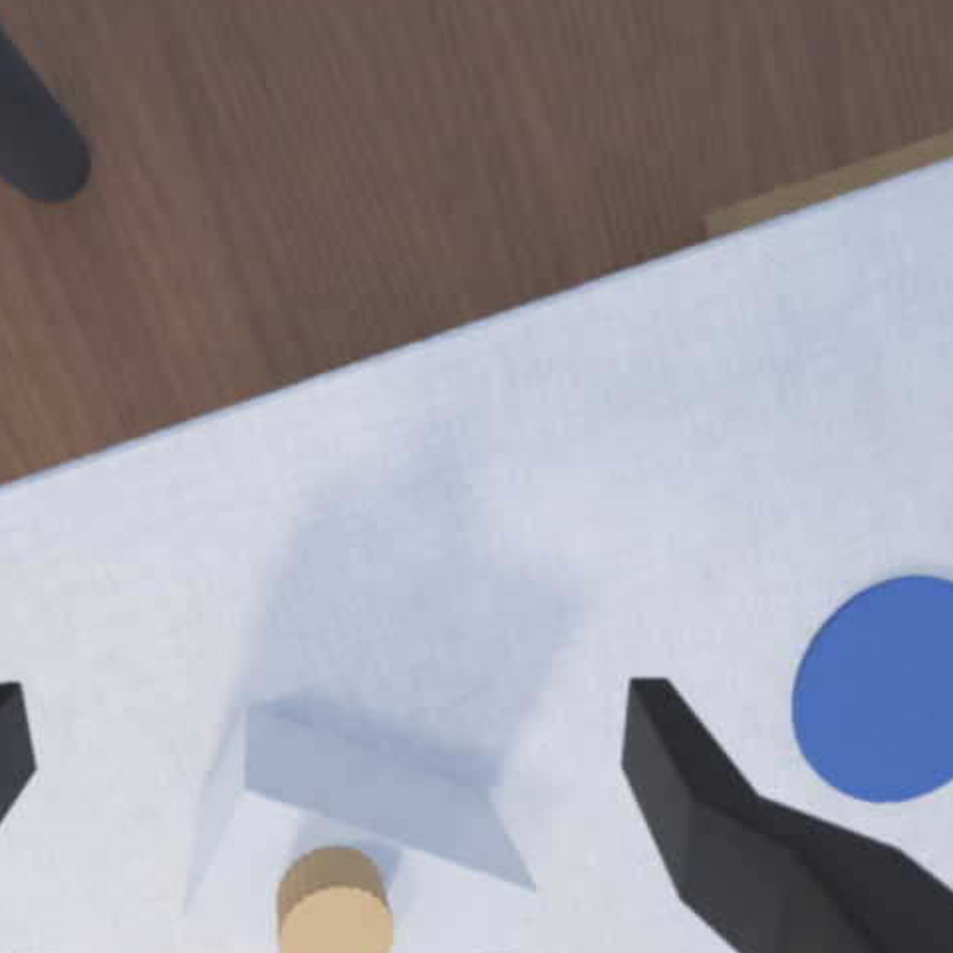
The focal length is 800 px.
Operator: If we only count the gripper's forward direction, how far is the cap at pixel (332, 916) from the fingertips? [meters] A rough figure will do. Just the number.
Robot: 0.09
Operator: Okay so which is closer to the fingers, the coaster at pixel (902, 689) or the box at pixel (372, 813)?
Robot: box
Operator: So is the spot at (876, 207) left of the fingers, or right of them?
Robot: right
Operator: My fingers vs the spot at (632, 507): how far apart, left to right? [meters] A rough figure will do. Just the number. Count right as positive.
Robot: +0.11
Operator: sideways offset the spot at (38, 576) vs gripper
[meters] A rough figure will do. Just the number. Count right as positive.
Robot: -0.12
